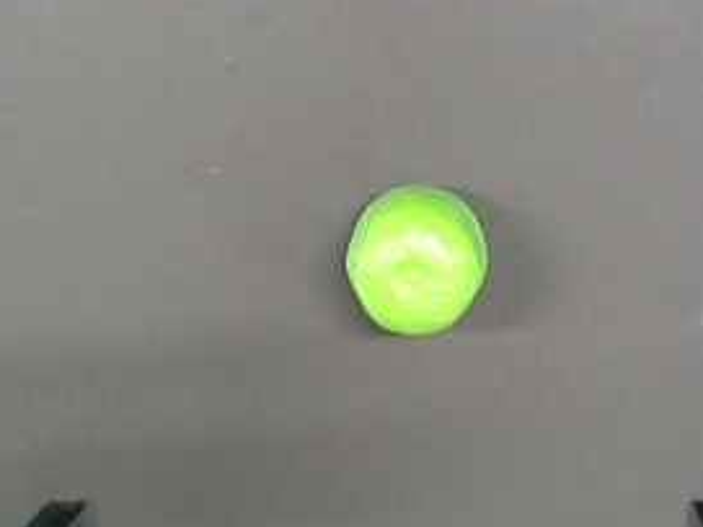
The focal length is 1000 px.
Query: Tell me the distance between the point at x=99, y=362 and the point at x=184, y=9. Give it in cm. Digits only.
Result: 21
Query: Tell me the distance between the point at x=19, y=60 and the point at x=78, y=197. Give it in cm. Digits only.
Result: 8
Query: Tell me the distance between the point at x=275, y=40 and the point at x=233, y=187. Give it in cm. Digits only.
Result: 9
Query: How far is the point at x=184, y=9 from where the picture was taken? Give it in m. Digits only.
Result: 0.55
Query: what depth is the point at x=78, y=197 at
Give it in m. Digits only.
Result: 0.58
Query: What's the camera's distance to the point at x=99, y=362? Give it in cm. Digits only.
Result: 60
